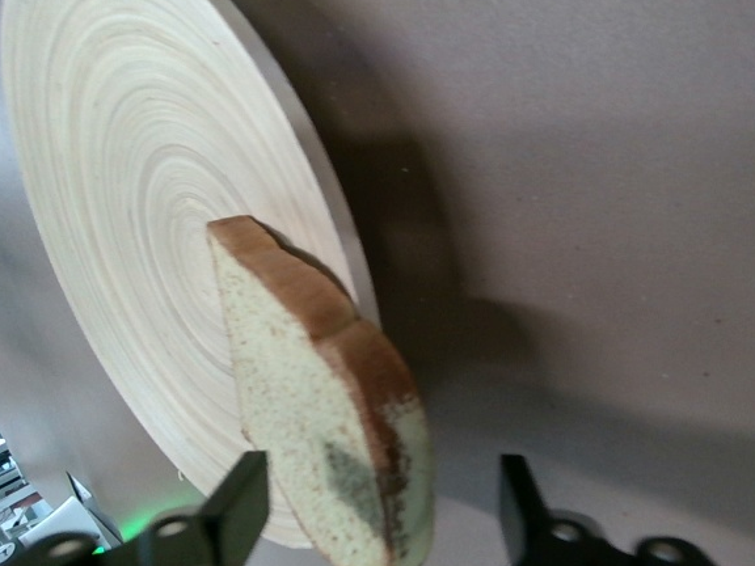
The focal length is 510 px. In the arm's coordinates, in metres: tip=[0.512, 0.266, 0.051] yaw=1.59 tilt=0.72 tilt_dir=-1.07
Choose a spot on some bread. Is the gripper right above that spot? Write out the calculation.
Bread: at (325, 418)
Where the gripper would land: (386, 473)
Offset right in the image ≈ -0.015 m
Offset up in the image ≈ 0.021 m
Image right, in the arm's axes = (cos(yaw), sin(yaw)) = (cos(1.59), sin(1.59)) = (-0.019, 1.000)
Image up, in the arm's axes = (-sin(yaw), cos(yaw)) = (-1.000, -0.019)
Move = offset right · image right + offset up · image up = -0.015 · (-0.019, 1.000) + 0.021 · (-1.000, -0.019) = (-0.021, -0.015) m
New position = tip + move = (0.512, 0.266) + (-0.021, -0.015) = (0.491, 0.251) m
Length of the move = √((-0.021)² + (-0.015)²) = 0.026 m
Lined up (within 0.02 m)? 0.026 ≥ 0.02, so no
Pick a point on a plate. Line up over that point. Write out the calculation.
Plate: at (130, 235)
Where the gripper would land: (386, 473)
Offset right in the image ≈ -0.224 m
Offset up in the image ≈ 0.029 m
Image right, in the arm's axes = (cos(yaw), sin(yaw)) = (cos(1.59), sin(1.59)) = (-0.019, 1.000)
Image up, in the arm's axes = (-sin(yaw), cos(yaw)) = (-1.000, -0.019)
Move = offset right · image right + offset up · image up = -0.224 · (-0.019, 1.000) + 0.029 · (-1.000, -0.019) = (-0.025, -0.225) m
New position = tip + move = (0.512, 0.266) + (-0.025, -0.225) = (0.487, 0.041) m
Length of the move = √((-0.025)² + (-0.225)²) = 0.226 m
Lined up before the move (within 0.02 m)? 0.226 ≥ 0.02, so no
